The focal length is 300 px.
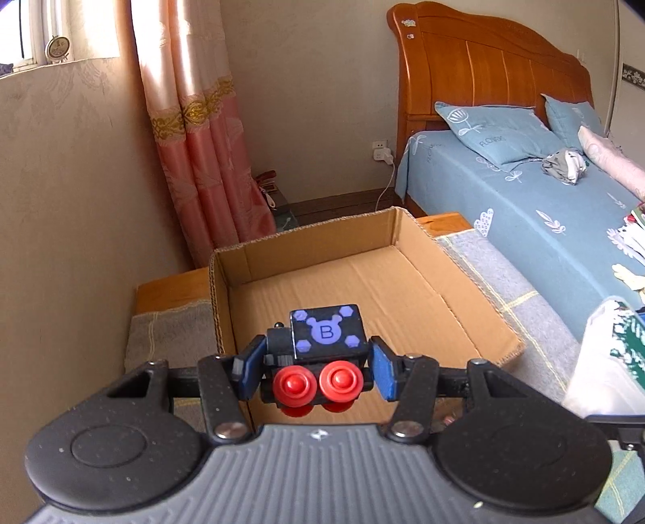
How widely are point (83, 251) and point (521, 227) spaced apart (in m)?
0.938

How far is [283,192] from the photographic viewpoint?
1400 millimetres

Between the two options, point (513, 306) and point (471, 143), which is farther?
point (471, 143)

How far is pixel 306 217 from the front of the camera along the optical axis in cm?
142.7

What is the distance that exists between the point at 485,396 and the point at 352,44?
137.3cm

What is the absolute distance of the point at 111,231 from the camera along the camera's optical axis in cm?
35.0

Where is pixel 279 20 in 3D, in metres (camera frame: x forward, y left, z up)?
(0.875, 0.158, 0.991)

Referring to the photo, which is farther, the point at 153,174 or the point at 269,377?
the point at 153,174

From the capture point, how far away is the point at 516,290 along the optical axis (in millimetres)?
356

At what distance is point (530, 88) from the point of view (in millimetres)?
1108

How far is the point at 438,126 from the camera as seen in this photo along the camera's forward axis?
115.0 centimetres

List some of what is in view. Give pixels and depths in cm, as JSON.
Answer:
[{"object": "small black toy block", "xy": [319, 355], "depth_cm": 12.9}, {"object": "curtain", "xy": [194, 141], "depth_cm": 52.9}, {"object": "bed", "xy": [524, 194], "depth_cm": 76.2}]

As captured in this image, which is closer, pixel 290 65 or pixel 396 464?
pixel 396 464

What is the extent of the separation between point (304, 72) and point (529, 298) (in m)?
1.177

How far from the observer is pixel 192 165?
569mm

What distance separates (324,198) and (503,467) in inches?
59.12

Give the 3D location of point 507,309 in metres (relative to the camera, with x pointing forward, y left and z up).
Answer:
(0.335, -0.246, -0.051)

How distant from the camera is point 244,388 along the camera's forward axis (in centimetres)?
10.0
